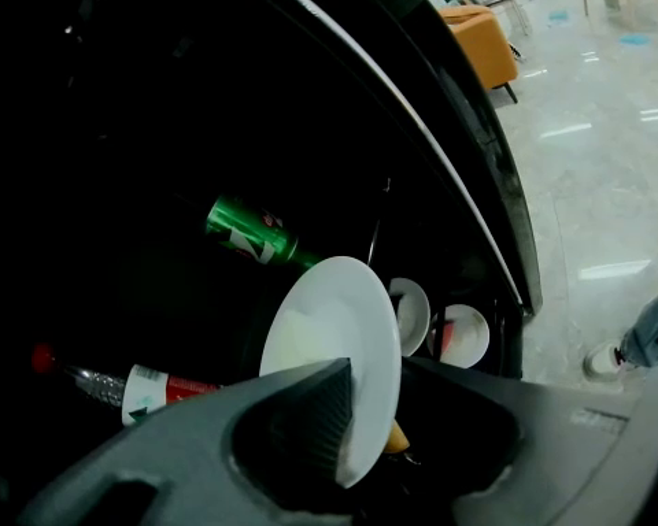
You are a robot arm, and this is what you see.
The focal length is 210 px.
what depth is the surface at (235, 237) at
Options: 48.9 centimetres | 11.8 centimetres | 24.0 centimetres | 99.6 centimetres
24.0 centimetres
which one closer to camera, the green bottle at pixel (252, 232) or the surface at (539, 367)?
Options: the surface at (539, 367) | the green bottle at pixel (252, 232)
the green bottle at pixel (252, 232)
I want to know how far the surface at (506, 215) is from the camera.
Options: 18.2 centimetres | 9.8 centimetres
18.2 centimetres
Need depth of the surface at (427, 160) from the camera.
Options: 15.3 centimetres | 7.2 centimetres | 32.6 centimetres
15.3 centimetres
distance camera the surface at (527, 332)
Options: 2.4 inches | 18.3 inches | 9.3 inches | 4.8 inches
18.3 inches
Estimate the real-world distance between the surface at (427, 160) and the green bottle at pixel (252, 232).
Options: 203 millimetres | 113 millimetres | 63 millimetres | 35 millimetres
203 millimetres
